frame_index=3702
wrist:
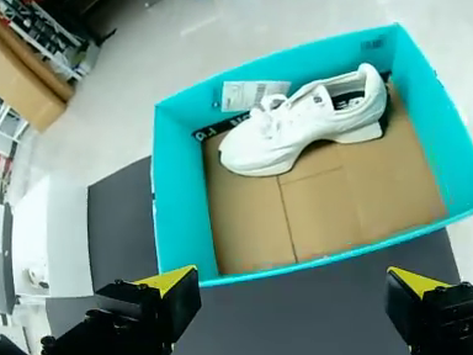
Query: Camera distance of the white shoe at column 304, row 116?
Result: 34.9 cm
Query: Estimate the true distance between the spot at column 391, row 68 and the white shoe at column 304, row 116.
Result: 19.5 cm
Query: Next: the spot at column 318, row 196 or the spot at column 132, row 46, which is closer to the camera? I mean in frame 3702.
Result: the spot at column 318, row 196
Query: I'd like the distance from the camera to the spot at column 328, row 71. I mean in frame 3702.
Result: 37.1 cm
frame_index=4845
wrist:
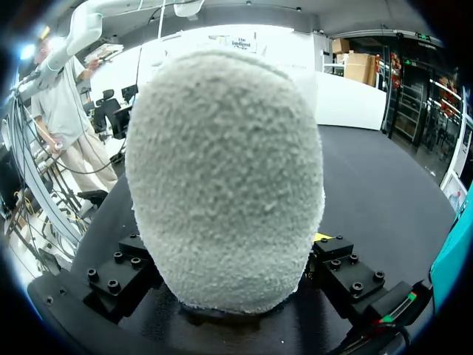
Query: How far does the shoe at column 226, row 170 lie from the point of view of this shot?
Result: 4.2 cm
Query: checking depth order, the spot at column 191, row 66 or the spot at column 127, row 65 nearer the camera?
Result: the spot at column 191, row 66
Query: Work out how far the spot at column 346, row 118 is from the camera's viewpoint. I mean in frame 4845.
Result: 34.6 cm
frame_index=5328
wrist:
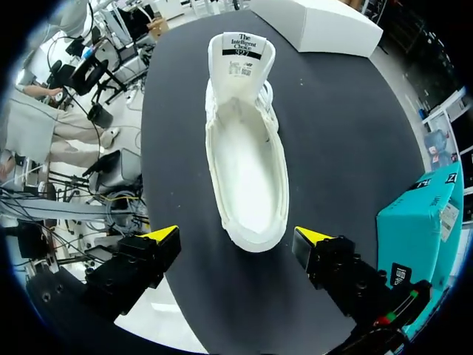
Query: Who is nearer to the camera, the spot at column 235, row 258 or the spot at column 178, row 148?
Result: the spot at column 235, row 258
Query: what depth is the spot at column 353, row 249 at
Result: 6.3 cm
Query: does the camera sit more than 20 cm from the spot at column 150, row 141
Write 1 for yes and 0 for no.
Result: 1
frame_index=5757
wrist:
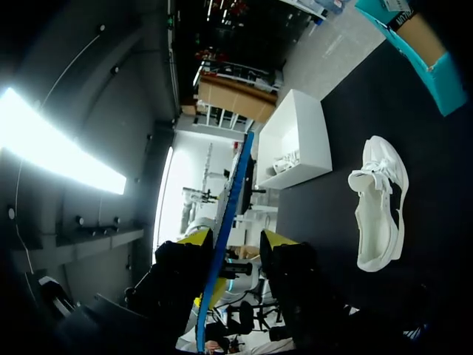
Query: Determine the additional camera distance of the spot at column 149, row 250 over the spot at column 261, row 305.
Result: 265.7 cm
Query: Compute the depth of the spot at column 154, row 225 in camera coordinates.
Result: 427.4 cm
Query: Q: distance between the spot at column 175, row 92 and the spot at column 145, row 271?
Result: 585.1 cm
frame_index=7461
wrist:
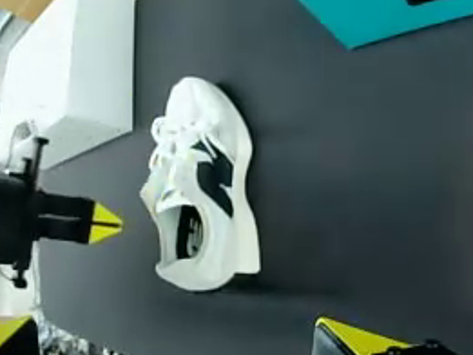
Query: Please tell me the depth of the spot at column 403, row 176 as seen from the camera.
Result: 37.6 cm
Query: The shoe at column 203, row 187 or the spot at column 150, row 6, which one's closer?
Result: the shoe at column 203, row 187
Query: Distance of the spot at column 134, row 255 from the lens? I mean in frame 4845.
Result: 6.1 cm
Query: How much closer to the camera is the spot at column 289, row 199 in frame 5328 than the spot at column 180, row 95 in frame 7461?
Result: 28.8 cm
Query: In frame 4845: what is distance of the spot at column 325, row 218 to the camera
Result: 13.5 cm
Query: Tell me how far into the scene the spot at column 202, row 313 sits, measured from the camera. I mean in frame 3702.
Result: 43.5 cm
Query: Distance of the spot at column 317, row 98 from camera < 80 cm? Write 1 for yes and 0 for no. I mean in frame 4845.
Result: 1
